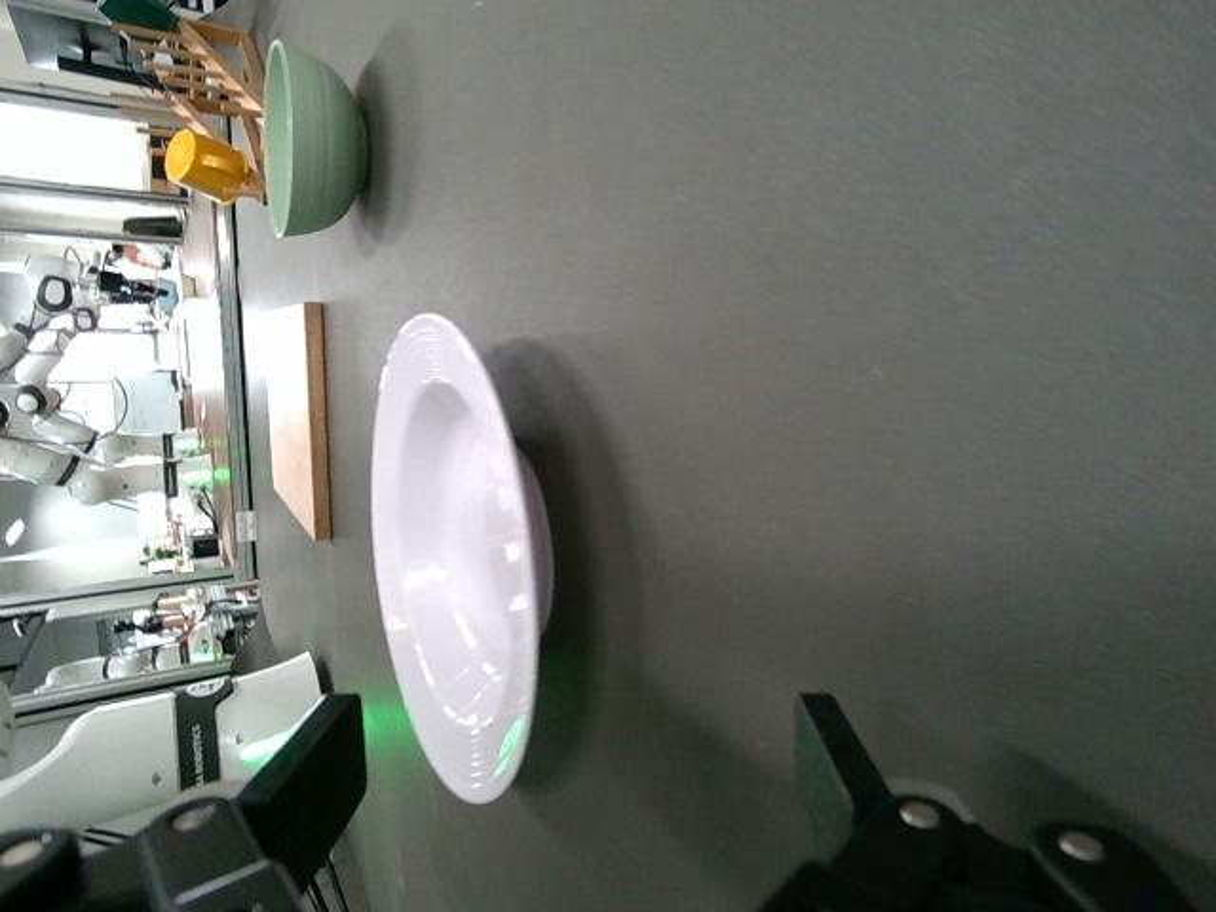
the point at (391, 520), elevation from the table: 0.030 m.
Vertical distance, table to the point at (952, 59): 0.000 m.
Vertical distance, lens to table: 0.139 m.
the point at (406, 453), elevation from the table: 0.026 m.
